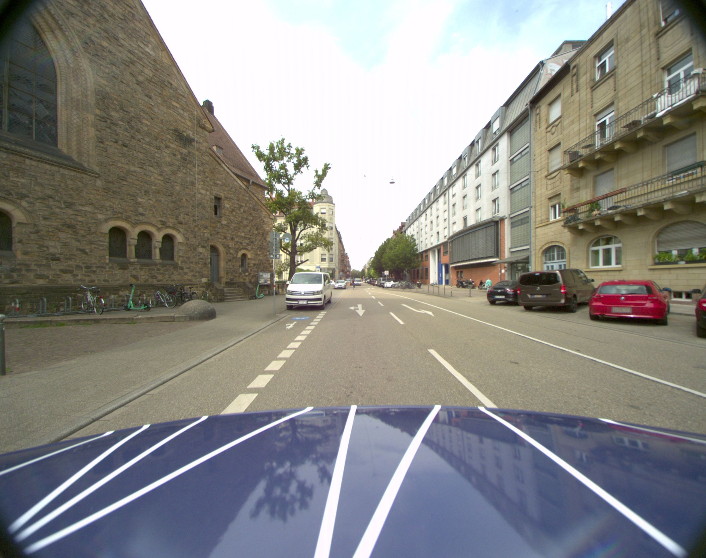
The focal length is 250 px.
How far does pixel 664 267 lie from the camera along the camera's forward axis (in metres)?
11.4

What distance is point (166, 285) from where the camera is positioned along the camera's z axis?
509 inches

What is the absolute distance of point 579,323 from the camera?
9217mm

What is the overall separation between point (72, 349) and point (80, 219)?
7.76 metres

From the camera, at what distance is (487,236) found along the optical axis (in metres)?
26.3

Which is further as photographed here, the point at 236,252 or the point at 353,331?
the point at 236,252

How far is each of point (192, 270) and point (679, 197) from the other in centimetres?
2304

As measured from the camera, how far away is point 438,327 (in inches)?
330

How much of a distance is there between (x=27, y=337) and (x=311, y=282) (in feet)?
32.0

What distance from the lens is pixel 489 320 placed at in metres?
10.1

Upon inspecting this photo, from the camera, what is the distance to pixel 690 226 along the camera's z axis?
34.9 ft

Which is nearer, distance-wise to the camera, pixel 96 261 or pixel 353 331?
pixel 353 331

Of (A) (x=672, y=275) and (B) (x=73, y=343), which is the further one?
(A) (x=672, y=275)

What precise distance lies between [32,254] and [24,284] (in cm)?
112

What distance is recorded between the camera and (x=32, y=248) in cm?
900

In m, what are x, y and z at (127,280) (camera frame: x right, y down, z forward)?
(-10.50, -0.06, 11.50)

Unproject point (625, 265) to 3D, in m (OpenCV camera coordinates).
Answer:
(14.24, -0.84, 13.02)

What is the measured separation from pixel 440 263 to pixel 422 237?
11.0 meters

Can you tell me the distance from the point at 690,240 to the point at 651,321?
7021 millimetres

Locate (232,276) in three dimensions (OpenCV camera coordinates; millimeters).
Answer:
(-8732, -403, 17760)

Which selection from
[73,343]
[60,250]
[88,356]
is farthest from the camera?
[60,250]

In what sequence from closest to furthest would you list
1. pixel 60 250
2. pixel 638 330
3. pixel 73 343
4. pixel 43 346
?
pixel 43 346 → pixel 73 343 → pixel 638 330 → pixel 60 250

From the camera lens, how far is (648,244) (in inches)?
473
